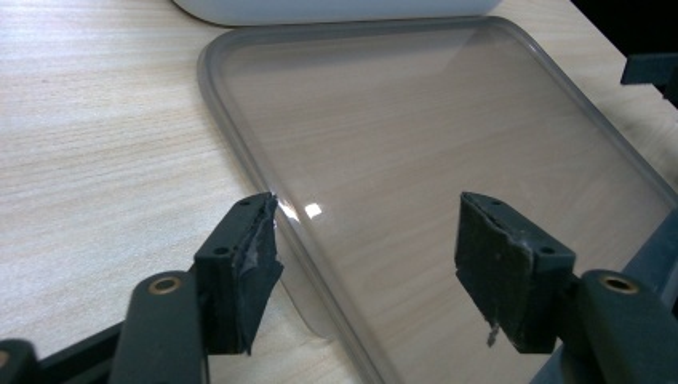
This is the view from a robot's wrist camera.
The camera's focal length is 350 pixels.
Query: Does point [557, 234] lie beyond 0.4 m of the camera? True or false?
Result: False.
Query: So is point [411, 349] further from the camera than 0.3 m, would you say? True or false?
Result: False.
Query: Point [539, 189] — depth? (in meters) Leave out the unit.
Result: 0.22
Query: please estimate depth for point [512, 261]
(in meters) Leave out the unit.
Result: 0.07
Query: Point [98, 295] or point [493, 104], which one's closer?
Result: point [98, 295]
